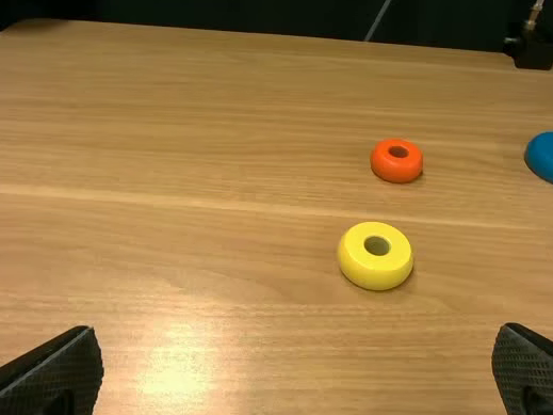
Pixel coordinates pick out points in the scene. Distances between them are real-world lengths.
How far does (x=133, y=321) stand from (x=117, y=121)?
0.23 meters

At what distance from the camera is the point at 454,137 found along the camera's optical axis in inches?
15.61

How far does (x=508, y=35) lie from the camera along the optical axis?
54.0 cm

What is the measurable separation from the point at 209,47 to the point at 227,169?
0.26 meters

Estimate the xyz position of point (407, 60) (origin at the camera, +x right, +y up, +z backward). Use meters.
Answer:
(0.168, 0.189, -0.527)

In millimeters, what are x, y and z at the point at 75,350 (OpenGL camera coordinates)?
(-36, -26, -75)

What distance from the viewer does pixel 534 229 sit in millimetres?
304

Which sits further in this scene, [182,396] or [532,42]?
[532,42]

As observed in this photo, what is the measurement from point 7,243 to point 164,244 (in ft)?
0.34

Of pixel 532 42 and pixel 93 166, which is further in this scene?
pixel 532 42

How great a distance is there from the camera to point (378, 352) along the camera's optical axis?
22.9 cm

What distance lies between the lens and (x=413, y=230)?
0.985ft

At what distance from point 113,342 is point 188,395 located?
0.174 ft

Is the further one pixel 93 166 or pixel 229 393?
pixel 93 166

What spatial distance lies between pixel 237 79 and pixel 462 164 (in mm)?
257

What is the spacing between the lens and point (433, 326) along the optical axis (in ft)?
0.79

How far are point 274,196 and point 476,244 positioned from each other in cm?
15.2

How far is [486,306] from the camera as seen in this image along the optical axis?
0.25 meters

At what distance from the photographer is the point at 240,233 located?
294mm

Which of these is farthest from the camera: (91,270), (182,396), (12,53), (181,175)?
(12,53)

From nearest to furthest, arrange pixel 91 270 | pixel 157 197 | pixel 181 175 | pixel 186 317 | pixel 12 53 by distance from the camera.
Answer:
pixel 186 317, pixel 91 270, pixel 157 197, pixel 181 175, pixel 12 53

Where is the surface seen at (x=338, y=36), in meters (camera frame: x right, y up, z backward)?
(0.099, 0.273, -0.661)

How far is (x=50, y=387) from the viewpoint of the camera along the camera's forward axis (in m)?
0.07
